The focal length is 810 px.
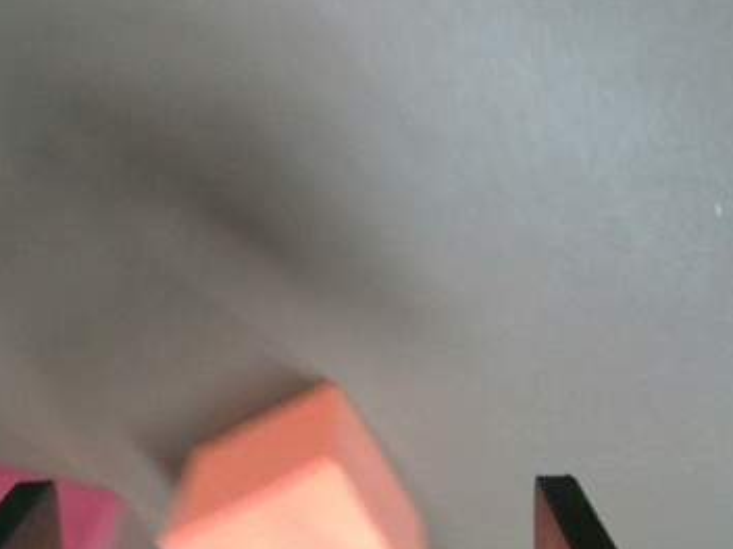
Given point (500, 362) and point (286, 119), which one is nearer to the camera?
point (286, 119)

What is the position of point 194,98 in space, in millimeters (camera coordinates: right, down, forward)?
(-58, -59, 265)

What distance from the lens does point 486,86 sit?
0.869 feet

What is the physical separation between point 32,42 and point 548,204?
0.18 meters

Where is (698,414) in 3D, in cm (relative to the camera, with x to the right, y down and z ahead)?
(12.0, 5.0, 29.8)

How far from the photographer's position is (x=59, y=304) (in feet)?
0.93

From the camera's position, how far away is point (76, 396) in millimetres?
294

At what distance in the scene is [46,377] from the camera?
29.2 cm

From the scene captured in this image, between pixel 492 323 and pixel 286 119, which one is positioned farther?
pixel 492 323

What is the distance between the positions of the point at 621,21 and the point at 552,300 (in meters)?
0.10

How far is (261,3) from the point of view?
0.842 ft

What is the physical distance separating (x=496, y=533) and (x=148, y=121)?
0.643ft

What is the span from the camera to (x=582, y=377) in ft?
0.96

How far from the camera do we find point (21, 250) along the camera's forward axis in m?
0.28

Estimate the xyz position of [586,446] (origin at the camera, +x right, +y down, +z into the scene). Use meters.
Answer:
(0.080, 0.062, 0.301)

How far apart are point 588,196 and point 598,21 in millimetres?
59

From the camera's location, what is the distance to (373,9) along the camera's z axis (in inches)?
10.14

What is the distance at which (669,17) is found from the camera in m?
0.26

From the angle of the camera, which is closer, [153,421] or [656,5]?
[656,5]

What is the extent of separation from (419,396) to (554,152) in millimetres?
99

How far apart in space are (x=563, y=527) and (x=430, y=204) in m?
0.16
